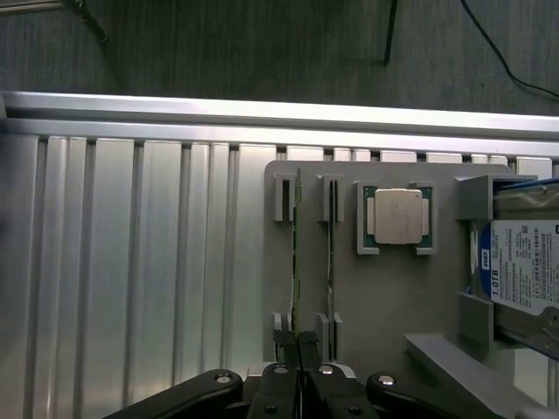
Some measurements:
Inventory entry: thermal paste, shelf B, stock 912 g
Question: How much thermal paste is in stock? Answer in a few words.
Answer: 912 g

Question: Which one is deeper in the image, the point at (85, 34) or the grey holder @ (394, 298)?
Answer: the point at (85, 34)

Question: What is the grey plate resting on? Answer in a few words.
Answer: A ridged metal surface

Question: Is the point at (454, 103) in front of the point at (132, 278), as seen from the camera? (Y/N)
Answer: N

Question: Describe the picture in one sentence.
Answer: A black gripper hangs over a grey fixture holding a processor, upright circuit boards and a hard drive on a ridged metal table.

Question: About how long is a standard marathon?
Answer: A standard marathon is about 42.2 kilometres long.

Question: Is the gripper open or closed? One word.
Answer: Closed

